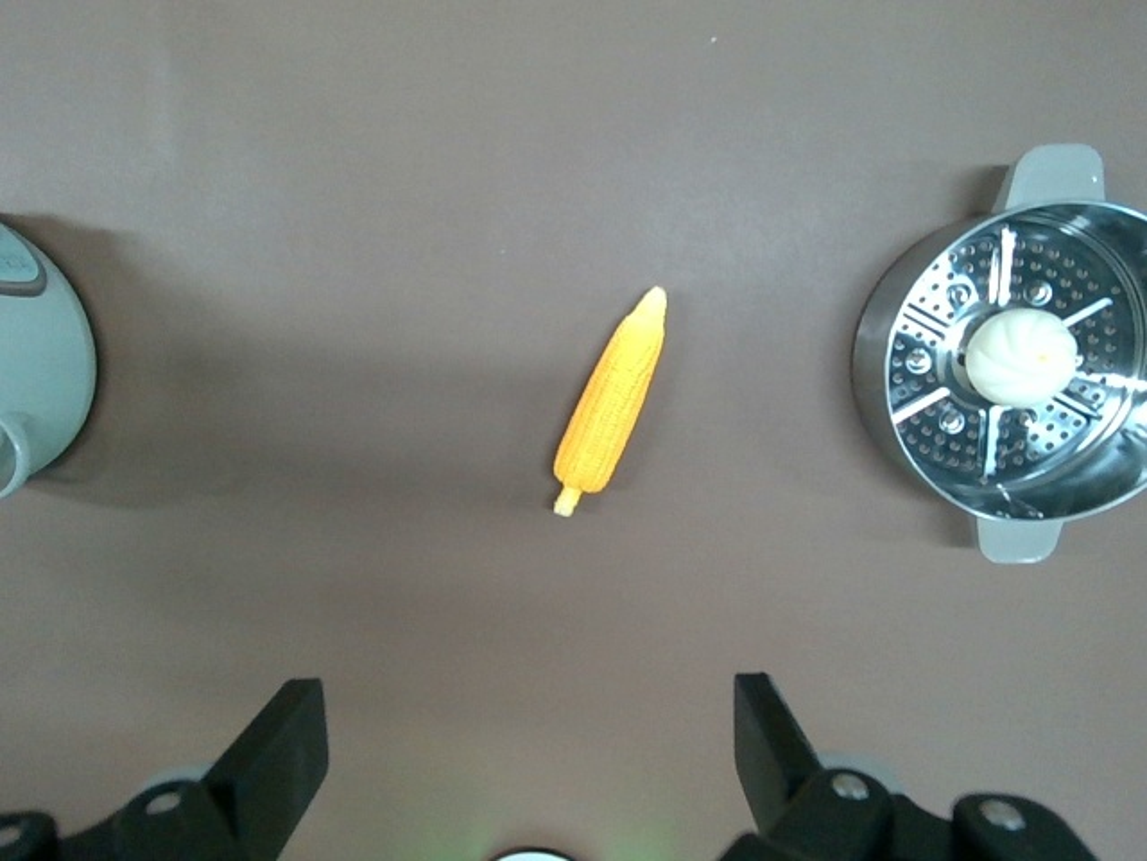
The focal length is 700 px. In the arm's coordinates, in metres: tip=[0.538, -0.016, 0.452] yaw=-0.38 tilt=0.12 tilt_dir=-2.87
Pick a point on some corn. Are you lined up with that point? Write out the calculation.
Corn: at (612, 402)
Where the gripper would land: (607, 411)
Error right in the picture ≈ 0.004 m
Error up in the picture ≈ 0.007 m
Picture right, in the arm's axes = (cos(yaw), sin(yaw)) = (cos(-0.38), sin(-0.38)) = (0.929, -0.371)
Picture up, in the arm's axes = (-sin(yaw), cos(yaw)) = (0.371, 0.929)
Move = error right × picture right + error up × picture up = 0.004 × (0.929, -0.371) + 0.007 × (0.371, 0.929) = (0.006, 0.005) m
Target = tip + move = (0.538, -0.016) + (0.006, 0.005) = (0.544, -0.011) m
Length of the move = √(0.006² + 0.005²) = 0.008 m
Lined up (within 0.02 m)? 0.008 < 0.02, so yes
